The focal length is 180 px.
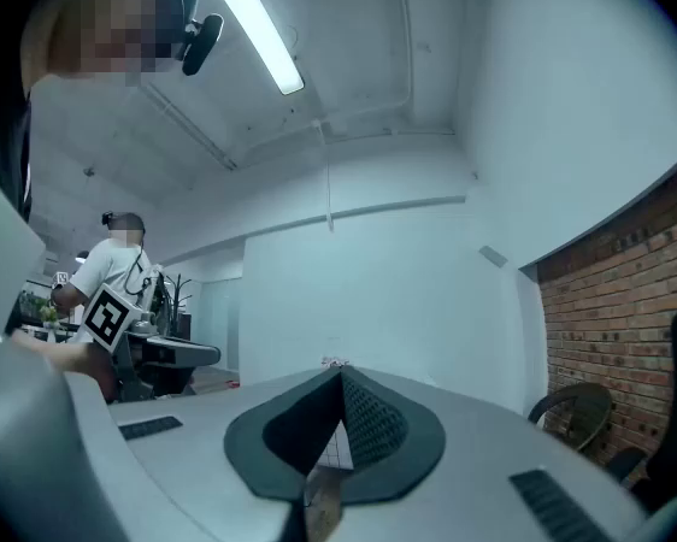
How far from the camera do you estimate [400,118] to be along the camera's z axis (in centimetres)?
174.0

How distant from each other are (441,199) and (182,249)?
11.247 feet

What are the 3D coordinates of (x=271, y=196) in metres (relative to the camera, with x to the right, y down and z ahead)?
(-0.776, -0.865, 1.975)

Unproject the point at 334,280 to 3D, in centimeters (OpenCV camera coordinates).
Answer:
(-3.6, 7.7, 155.5)

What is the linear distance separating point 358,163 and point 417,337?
1.764 meters

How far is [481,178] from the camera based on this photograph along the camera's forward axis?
4.258ft

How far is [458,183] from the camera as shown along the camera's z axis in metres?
1.417

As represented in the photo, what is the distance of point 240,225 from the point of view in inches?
78.79

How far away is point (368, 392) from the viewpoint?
7.5 centimetres

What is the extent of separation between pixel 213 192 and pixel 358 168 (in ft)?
7.373

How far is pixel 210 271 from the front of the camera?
3.924m

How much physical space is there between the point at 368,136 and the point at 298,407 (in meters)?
2.435

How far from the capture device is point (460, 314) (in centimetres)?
120.3

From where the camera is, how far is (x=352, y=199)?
165.9cm

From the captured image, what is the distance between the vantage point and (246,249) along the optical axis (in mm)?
1941

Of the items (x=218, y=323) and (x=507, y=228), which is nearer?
(x=507, y=228)

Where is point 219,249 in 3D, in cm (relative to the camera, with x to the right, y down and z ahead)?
(-162.2, -29.8, 223.7)

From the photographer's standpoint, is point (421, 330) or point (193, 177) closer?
point (421, 330)

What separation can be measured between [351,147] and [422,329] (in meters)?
2.009

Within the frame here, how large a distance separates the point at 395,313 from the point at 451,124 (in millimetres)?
2207

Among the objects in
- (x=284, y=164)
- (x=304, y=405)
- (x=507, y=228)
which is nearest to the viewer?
(x=304, y=405)

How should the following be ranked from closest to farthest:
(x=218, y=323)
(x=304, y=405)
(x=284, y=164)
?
(x=304, y=405) → (x=284, y=164) → (x=218, y=323)

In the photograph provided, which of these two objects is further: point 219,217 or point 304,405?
point 219,217
